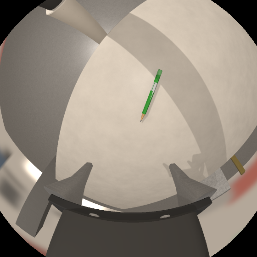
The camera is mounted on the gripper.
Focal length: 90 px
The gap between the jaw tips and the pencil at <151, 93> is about 145mm.
